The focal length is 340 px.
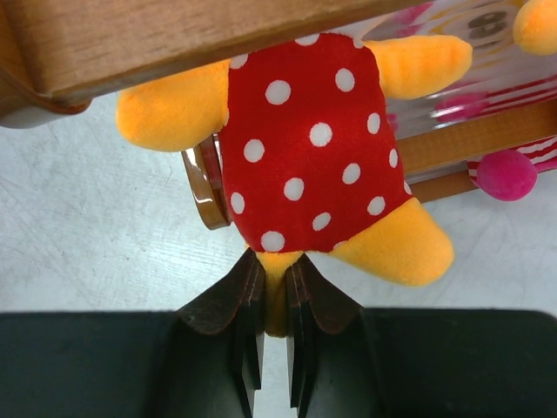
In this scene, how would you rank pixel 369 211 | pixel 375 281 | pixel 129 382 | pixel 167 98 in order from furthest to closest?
pixel 375 281
pixel 369 211
pixel 167 98
pixel 129 382

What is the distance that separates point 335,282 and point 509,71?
0.783 ft

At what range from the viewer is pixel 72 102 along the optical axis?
62 mm

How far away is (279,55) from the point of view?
10.9 centimetres

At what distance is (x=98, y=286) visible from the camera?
36.3 centimetres

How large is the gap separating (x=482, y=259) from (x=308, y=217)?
0.312 meters

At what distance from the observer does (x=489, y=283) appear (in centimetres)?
35.4

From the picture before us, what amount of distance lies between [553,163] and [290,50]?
0.899 ft

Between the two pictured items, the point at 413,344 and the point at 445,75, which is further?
the point at 445,75

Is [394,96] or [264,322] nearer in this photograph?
[264,322]

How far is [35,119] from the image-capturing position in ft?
0.207

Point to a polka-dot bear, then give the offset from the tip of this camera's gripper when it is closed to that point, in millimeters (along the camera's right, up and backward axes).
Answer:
(305, 148), offset (12, 38, 37)

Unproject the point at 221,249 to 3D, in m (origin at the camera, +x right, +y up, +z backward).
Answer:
(-0.057, -0.043, -0.357)

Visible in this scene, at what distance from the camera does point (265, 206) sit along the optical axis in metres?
0.116

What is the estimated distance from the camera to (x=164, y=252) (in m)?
0.358

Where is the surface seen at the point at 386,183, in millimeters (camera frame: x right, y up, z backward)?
(41, 9, -126)

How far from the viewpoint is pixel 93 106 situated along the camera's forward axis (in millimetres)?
346

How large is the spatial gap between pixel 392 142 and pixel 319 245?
0.157ft
